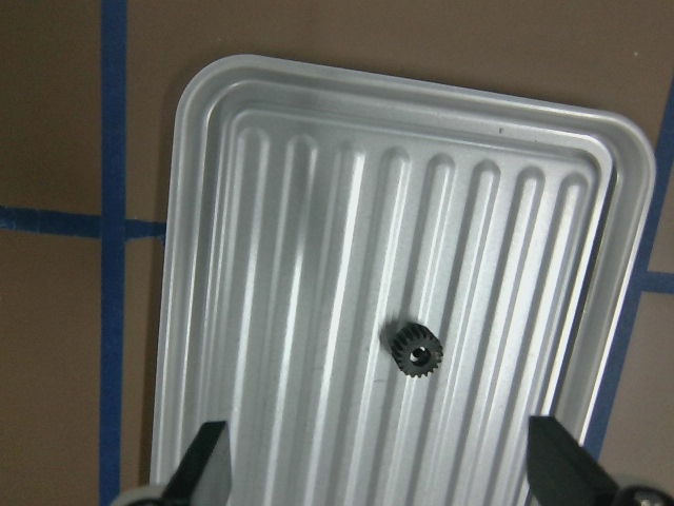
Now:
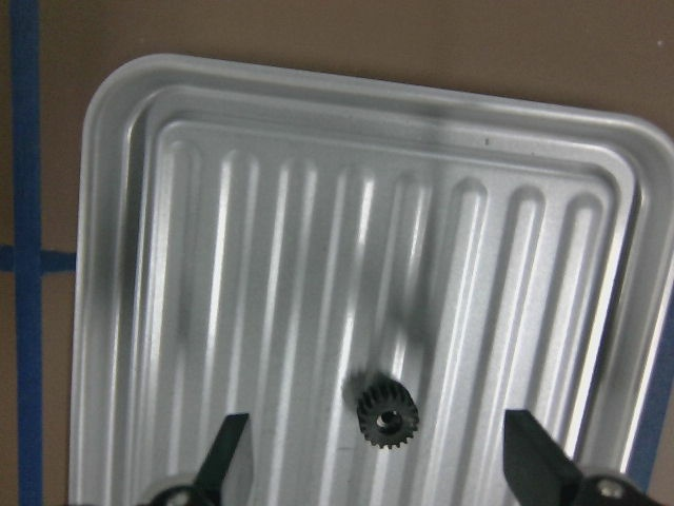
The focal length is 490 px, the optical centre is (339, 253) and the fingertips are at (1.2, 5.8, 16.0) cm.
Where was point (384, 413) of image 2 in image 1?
[414, 349]
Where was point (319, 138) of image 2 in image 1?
[367, 126]
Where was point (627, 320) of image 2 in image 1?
[602, 273]
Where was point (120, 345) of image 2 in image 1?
[195, 300]
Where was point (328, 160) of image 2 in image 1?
[374, 145]
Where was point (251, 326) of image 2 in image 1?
[306, 281]
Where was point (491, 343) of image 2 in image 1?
[498, 292]
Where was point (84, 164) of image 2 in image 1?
[175, 146]
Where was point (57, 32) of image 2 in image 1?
[143, 30]
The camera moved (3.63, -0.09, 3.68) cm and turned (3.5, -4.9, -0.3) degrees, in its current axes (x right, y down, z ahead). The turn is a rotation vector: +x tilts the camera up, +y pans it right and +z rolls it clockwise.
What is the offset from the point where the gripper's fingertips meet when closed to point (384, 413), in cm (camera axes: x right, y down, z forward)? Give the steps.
In image 1: (414, 349)
Lens distortion: small
Corrected for the turn = (414, 349) rotated by (-3.5, 4.9, 0.3) degrees = (458, 383)
Shift in x = 458 - 384 = 74 px
Pixels from centre = 458 - 339 = 119 px
Depth = (focal length · move right - pixels from centre · move ahead) / shift = (490 · 3.63 - 119 · 3.68) / 74 = (1778.7 - 437.92) / 74 = 1340.78 / 74 = 18.1 cm
Right of the camera = (x - centre x) · depth / focal length = (384 - 339) · 18.1 / 490 = 1.7 cm
Down from the camera = (y - centre y) · depth / focal length = (413 - 253) · 18.1 / 490 = 5.9 cm
Offset = (right, down, depth) - fingertips = (1.7, 5.9, 18.1) - (1.2, 5.8, 16.0) = (0.5, 0.1, 2.1) cm
Would the fingertips close on that exact spot? no
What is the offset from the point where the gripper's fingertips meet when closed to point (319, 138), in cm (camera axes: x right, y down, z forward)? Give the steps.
In image 1: (367, 126)
Lens distortion: small
Corrected for the turn = (367, 126) rotated by (-3.5, 4.9, 0.3) degrees = (409, 157)
Shift in x = 409 - 319 = 90 px
Pixels from centre = 409 - 339 = 70 px
Depth = (focal length · move right - pixels from centre · move ahead) / shift = (490 · 3.63 - 70 · 3.68) / 90 = (1778.7 - 257.6) / 90 = 1521.1 / 90 = 16.9 cm
Right of the camera = (x - centre x) · depth / focal length = (319 - 339) · 16.9 / 490 = -0.7 cm
Down from the camera = (y - centre y) · depth / focal length = (138 - 253) · 16.9 / 490 = -4.0 cm
Offset = (right, down, depth) - fingertips = (-0.7, -4.0, 16.9) - (1.2, 5.8, 16.0) = (-1.9, -9.8, 0.9) cm
Would the fingertips close on that exact spot? no
